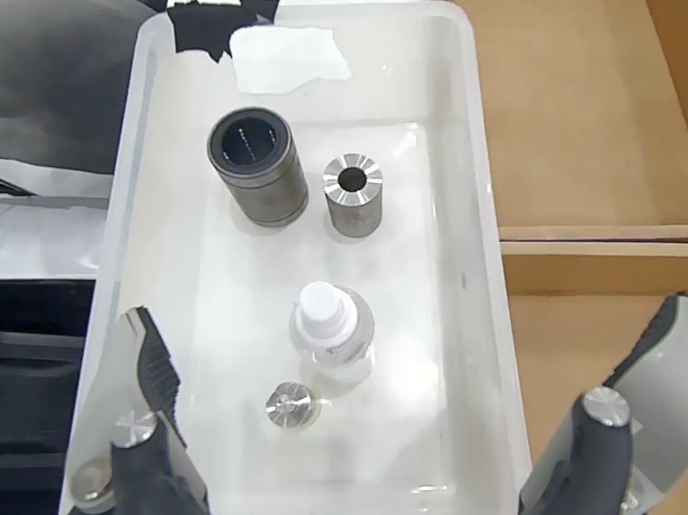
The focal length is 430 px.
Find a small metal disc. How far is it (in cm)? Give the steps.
Position in the image: (288, 403)
Endpoints: (273, 391), (312, 423)
Apparent size = sqrt((312 - 273)**2 + (423 - 391)**2) = 50 px
Actual size ~ 2.8 cm
Depth = focal length * actual size / apparent size = 430 * 2.8 / 50 = 24.1 cm
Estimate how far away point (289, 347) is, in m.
0.288
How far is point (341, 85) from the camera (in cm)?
30.2
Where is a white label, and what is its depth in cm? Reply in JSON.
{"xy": [288, 60], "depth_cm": 28.0}
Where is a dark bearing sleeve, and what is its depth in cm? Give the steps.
Position in the image: (255, 168)
Endpoints: (230, 112), (294, 219)
Apparent size = sqrt((294 - 230)**2 + (219 - 112)**2) = 125 px
Actual size ~ 7.9 cm
Depth = focal length * actual size / apparent size = 430 * 7.9 / 125 = 27.2 cm
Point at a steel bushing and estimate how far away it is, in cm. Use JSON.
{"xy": [354, 196], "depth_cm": 26.5}
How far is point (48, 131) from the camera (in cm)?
47.8
